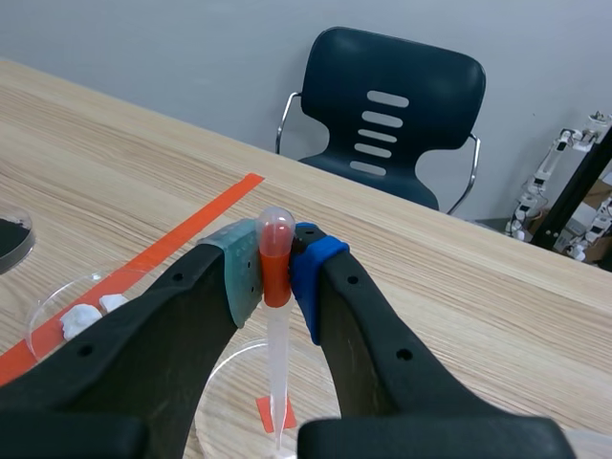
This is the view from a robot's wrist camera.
Question: Hey, which is nearer the camera, the dropper @ (278, 335) or the spot at pixel (484, 49)?
1) the dropper @ (278, 335)
2) the spot at pixel (484, 49)
Answer: 1

Question: Straight-line distance, the spot at pixel (484, 49) to the dropper @ (278, 335)?
1) 2779 millimeters
2) 1881 millimeters
3) 862 millimeters
4) 1274 millimeters
Answer: 4

Question: What's the distance to the spot at pixel (526, 343) from the camera position?
1) 715 millimeters
2) 290 millimeters
3) 185 millimeters
4) 456 millimeters
Answer: 2

Question: What is the direct line distance between the spot at pixel (526, 343) and the spot at pixel (187, 307)?
1) 646 millimeters
2) 297 millimeters
3) 1406 millimeters
Answer: 2

Question: Estimate the camera's range to the spot at pixel (271, 97).
1) 1744 millimeters
2) 640 millimeters
3) 1056 millimeters
Answer: 3

Question: depth from camera for the spot at pixel (348, 163)
1) 2544 millimeters
2) 1097 millimeters
3) 1670 millimeters
4) 720 millimeters
Answer: 2

Question: Do you think the spot at pixel (481, 371) or the spot at pixel (187, 307) is closer to the camera?
1) the spot at pixel (481, 371)
2) the spot at pixel (187, 307)
Answer: 2

